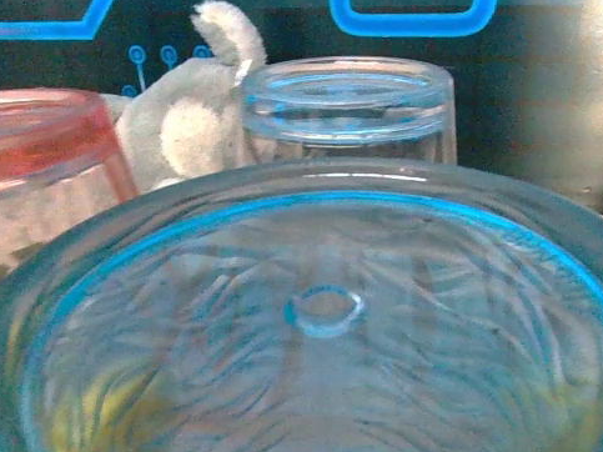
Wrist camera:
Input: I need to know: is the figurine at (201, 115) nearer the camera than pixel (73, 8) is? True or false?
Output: true
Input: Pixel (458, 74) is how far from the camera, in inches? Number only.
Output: 15.3
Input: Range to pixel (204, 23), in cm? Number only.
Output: 36.3
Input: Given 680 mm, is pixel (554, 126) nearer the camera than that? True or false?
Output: true
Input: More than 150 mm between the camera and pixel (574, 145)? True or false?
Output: true
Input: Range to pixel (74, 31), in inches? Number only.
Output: 19.8
